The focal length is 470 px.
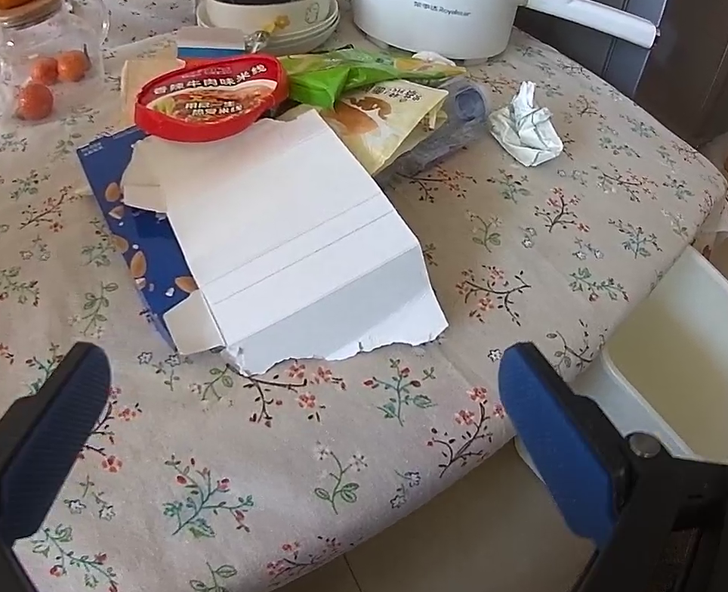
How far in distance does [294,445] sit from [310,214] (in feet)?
0.44

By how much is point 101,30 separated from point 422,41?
0.39m

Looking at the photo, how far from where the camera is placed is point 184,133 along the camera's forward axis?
0.27 metres

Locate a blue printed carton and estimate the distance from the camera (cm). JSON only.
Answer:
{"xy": [130, 233], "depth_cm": 27.0}

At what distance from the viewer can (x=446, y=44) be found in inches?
18.53

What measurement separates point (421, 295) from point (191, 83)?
0.23 m

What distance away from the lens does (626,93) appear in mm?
619

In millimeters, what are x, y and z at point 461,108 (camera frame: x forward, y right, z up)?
(381, 90, 162)

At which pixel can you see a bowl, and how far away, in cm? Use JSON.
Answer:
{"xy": [262, 17], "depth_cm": 41.0}

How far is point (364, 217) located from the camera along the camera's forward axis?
0.27 meters

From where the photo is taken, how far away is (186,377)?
0.844 ft

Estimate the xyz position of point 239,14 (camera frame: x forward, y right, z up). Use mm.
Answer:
(407, -126, 291)

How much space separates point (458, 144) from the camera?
15.28 inches

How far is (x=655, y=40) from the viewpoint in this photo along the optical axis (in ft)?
1.54

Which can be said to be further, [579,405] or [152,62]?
[152,62]

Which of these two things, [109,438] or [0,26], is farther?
[0,26]

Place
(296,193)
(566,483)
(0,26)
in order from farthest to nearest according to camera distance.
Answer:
(0,26), (296,193), (566,483)

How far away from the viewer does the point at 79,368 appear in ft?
0.29

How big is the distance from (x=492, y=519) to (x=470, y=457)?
13.22 inches
